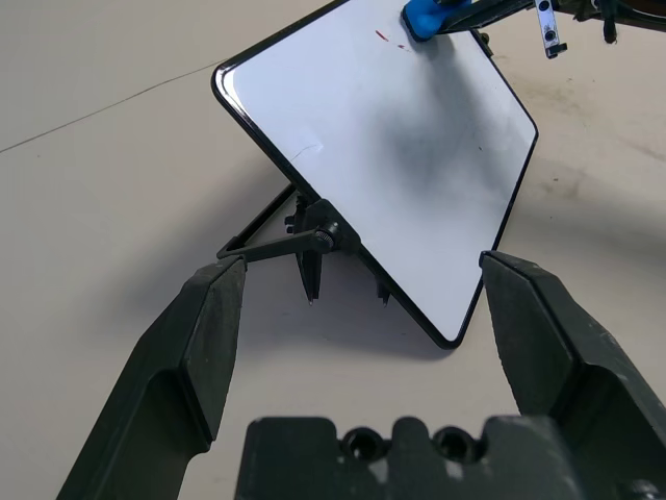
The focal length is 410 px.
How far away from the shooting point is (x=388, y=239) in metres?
0.234

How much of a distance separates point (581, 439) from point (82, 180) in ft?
1.226

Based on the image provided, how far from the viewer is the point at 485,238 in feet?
0.973

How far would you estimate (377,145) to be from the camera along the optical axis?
0.826 ft

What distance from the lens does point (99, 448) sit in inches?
2.50

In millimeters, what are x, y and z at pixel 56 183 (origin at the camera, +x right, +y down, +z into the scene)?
(-225, -55, 331)

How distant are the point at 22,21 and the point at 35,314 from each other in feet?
1.783

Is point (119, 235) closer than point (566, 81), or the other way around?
point (119, 235)

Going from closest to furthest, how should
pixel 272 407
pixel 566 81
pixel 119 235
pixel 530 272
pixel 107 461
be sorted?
pixel 107 461 → pixel 530 272 → pixel 272 407 → pixel 119 235 → pixel 566 81

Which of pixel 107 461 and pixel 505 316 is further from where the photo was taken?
pixel 505 316

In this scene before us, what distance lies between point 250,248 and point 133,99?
0.973 feet

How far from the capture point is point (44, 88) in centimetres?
44.1

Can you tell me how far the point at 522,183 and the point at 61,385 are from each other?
1.202ft

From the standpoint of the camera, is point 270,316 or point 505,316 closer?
point 505,316

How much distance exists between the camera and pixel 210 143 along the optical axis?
0.383m

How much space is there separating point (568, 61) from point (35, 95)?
647mm

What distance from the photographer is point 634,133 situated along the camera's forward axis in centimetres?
42.7

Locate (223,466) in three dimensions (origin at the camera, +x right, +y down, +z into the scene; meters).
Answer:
(-0.052, 0.101, 0.193)

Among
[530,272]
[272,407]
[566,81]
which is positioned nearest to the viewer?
[530,272]

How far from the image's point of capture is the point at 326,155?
22.4cm

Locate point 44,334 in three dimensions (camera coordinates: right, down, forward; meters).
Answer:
(-0.168, 0.048, 0.236)

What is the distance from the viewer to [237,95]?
0.201m

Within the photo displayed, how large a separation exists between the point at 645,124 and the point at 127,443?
21.72 inches
